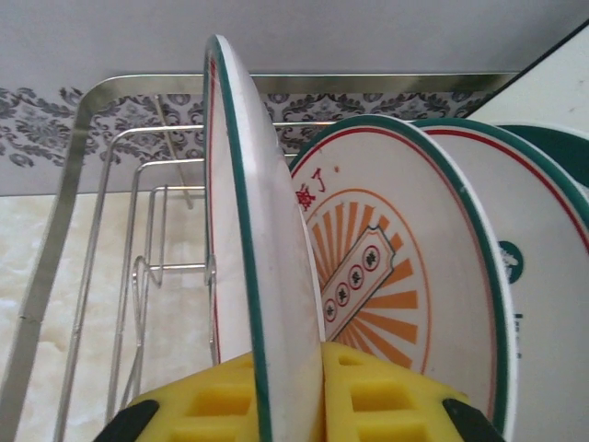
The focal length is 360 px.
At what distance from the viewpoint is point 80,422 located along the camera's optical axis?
0.725ft

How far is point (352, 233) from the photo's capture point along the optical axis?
0.533 feet

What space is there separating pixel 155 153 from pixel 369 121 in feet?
0.553

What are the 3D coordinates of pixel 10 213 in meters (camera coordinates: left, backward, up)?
(0.220, -0.278, 0.009)

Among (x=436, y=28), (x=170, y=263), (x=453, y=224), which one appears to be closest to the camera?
(x=453, y=224)

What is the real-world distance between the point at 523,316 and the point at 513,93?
12.2 centimetres

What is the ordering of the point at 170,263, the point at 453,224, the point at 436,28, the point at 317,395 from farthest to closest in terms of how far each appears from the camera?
1. the point at 170,263
2. the point at 436,28
3. the point at 453,224
4. the point at 317,395

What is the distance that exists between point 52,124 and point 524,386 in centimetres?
27.7

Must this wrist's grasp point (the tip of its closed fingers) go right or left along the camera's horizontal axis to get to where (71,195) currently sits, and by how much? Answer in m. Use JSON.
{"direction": "left", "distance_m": 0.107}

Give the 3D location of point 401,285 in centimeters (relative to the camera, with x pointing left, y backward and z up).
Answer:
(-3.9, -13.3, -2.2)

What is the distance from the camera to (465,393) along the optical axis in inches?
3.91

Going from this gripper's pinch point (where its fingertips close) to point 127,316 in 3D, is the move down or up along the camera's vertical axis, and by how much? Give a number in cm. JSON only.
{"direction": "down", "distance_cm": 2.8}

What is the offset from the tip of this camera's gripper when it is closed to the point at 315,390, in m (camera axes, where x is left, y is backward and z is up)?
(-0.003, 0.026, 0.004)

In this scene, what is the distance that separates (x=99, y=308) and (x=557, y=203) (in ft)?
0.877

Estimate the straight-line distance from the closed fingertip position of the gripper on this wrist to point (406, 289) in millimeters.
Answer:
55

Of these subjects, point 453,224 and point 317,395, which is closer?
point 317,395

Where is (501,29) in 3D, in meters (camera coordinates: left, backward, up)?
(-0.111, -0.192, 0.104)

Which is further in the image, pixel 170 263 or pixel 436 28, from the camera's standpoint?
pixel 170 263

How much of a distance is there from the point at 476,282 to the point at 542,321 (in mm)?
44

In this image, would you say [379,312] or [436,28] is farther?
[436,28]

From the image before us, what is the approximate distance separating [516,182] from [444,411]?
9.9cm

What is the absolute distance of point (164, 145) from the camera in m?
0.249

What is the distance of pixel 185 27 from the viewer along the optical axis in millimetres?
176

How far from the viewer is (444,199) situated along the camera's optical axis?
0.366 feet

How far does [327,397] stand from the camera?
0.067 meters

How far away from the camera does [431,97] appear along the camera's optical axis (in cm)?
23.2

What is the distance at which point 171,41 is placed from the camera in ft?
0.597
